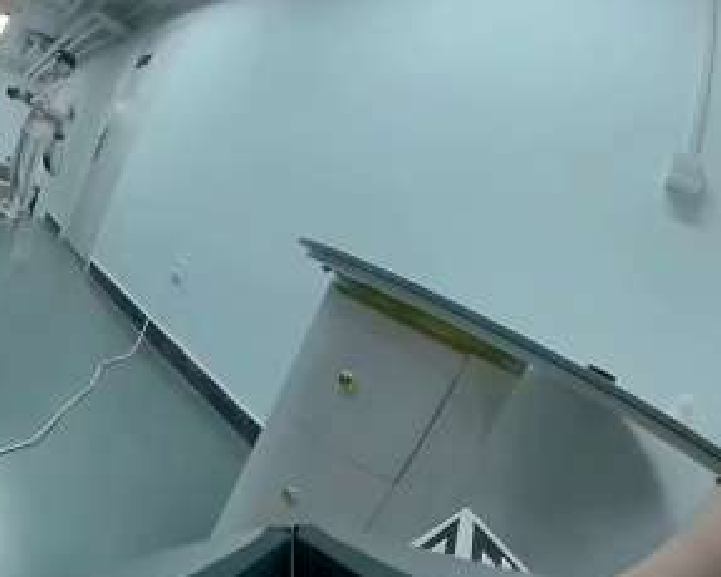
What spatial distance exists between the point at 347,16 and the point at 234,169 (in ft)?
2.800

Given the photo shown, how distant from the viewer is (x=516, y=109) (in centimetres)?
109.9

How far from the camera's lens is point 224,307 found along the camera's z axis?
1512 mm

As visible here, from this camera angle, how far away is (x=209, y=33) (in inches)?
85.94

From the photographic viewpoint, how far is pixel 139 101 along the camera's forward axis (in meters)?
2.530

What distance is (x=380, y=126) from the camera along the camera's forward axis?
132.2 cm

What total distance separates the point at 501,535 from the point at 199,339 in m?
1.360

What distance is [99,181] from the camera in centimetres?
261.6

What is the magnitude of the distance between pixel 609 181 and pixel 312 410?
937 mm

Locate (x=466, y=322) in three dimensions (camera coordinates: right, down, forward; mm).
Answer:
(131, 40, 469)

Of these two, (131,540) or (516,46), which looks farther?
(516,46)

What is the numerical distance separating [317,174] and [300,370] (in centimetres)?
96.7

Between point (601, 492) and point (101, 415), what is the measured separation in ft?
4.675

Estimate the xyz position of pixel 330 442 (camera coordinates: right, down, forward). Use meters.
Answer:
(-0.042, 0.240, 0.557)

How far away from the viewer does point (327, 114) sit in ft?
4.791

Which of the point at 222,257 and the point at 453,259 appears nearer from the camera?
the point at 453,259

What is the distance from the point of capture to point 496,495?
2.827 feet

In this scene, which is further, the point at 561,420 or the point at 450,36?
the point at 450,36

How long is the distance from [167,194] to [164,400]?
1228 millimetres

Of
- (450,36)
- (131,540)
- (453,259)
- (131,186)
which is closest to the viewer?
(131,540)

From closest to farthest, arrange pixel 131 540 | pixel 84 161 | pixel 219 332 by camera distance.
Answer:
pixel 131 540, pixel 219 332, pixel 84 161

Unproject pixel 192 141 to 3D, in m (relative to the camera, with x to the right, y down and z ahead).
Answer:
(-0.897, -0.842, 1.938)

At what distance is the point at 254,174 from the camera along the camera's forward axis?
1.597 m
